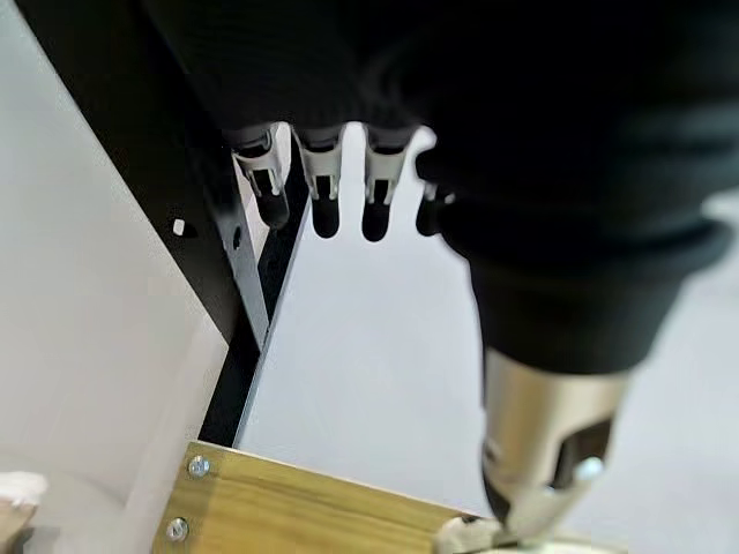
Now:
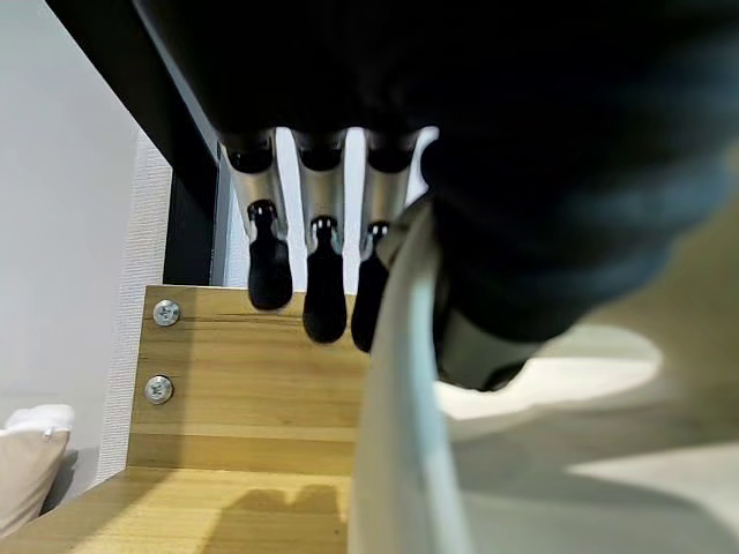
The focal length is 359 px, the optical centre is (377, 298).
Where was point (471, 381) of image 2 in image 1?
on the gripper
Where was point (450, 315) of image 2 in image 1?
on the gripper
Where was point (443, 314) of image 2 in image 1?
on the gripper
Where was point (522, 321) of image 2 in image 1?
on the gripper
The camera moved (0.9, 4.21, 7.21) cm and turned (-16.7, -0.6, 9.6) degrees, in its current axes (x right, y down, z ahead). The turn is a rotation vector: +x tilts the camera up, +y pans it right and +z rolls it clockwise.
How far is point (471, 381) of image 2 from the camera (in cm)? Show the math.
In image 1: it moves with the camera, so can't triangulate
Depth by eye: about 7.4 cm
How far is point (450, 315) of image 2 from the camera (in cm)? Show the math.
In image 1: it moves with the camera, so can't triangulate
Depth by eye: about 6.4 cm
